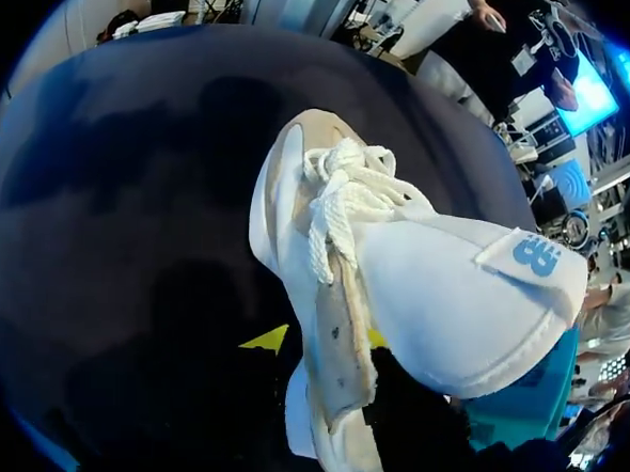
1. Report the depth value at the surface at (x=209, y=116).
7.3 inches
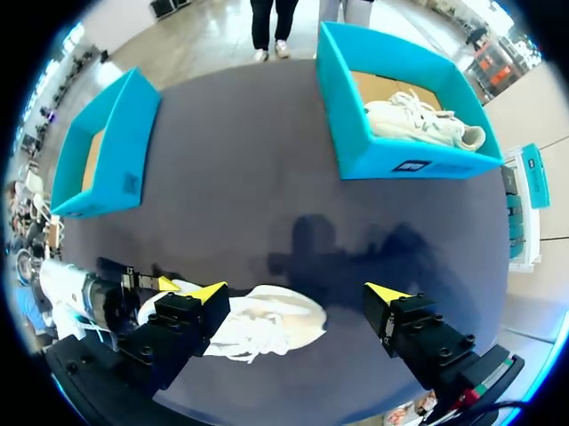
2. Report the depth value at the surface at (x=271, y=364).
10.9 inches
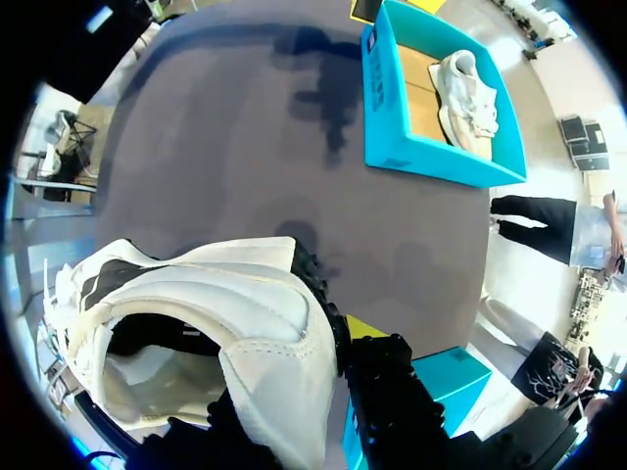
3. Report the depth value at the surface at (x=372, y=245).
13.7 inches
